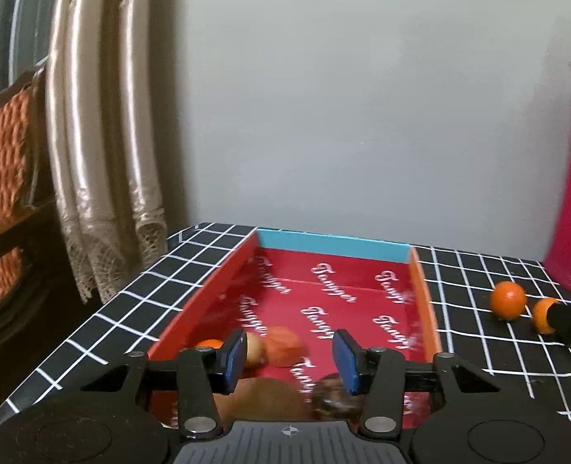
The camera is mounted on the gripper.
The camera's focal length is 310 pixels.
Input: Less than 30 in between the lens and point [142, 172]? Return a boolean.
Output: True
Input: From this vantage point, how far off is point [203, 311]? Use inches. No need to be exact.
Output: Approximately 9 in
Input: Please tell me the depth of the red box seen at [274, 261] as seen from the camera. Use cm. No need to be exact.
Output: Approximately 34 cm
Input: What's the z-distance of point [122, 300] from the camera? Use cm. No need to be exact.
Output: Approximately 31 cm
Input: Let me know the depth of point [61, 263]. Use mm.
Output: Approximately 536 mm
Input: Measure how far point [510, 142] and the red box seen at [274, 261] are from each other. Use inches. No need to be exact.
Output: Approximately 16 in
